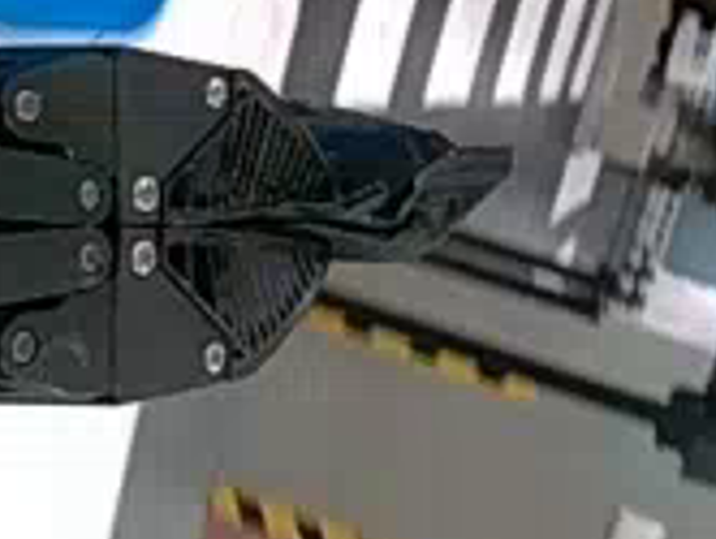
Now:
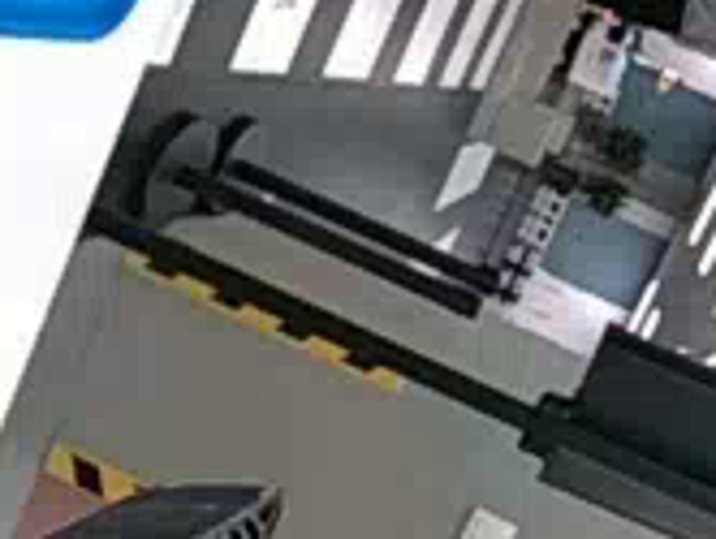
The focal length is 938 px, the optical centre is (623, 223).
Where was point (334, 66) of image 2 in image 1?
[433, 90]
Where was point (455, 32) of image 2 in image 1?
[547, 43]
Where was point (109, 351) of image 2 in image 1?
[256, 391]
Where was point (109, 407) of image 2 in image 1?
[263, 445]
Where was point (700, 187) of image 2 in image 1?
out of view
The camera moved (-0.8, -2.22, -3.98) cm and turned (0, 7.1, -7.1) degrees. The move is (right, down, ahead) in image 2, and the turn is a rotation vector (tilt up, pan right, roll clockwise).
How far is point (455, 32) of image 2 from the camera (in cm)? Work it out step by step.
Same point in image 1: (547, 43)
Lens distortion: small
Without the rotation = (547, 43) rotated by (0, -7.1, 7.1) degrees = (452, 25)
Disparity in y = 25 − 32 = -7 px, too small to triangulate
Depth ≈ 450.0 cm
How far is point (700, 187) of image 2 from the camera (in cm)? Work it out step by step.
Same point in image 1: out of view, so can't triangulate
Depth ≈ 1151.3 cm
